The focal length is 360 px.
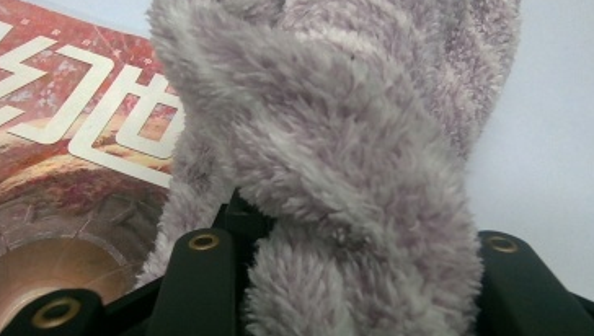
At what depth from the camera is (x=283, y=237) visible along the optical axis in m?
0.067

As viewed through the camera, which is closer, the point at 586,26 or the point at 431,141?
the point at 431,141

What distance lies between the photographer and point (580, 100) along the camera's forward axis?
0.498ft

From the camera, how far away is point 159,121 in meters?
0.124

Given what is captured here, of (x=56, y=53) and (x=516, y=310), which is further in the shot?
(x=56, y=53)

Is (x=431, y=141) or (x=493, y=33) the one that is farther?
(x=493, y=33)

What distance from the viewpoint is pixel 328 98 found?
67mm

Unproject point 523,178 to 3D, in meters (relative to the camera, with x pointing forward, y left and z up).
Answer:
(0.133, -0.086, -0.004)

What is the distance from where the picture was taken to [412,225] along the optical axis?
61 millimetres

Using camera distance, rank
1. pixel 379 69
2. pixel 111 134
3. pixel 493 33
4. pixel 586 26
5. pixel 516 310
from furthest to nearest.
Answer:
pixel 586 26
pixel 111 134
pixel 493 33
pixel 379 69
pixel 516 310

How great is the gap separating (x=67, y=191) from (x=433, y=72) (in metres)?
0.114

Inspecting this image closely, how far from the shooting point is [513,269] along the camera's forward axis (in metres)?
0.064

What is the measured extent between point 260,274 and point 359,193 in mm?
24

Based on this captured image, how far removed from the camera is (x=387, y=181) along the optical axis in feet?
0.206

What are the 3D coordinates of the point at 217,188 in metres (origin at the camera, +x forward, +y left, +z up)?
(0.087, 0.019, -0.005)

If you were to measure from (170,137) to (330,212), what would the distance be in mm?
79

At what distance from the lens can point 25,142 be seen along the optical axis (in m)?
0.119

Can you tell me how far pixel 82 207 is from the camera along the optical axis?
11.0cm

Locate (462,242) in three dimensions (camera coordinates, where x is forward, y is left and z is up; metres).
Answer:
(0.063, -0.030, -0.013)

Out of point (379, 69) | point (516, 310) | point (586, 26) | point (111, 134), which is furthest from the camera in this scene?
point (586, 26)

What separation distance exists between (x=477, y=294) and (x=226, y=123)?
57 mm

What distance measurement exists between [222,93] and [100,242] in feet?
0.221
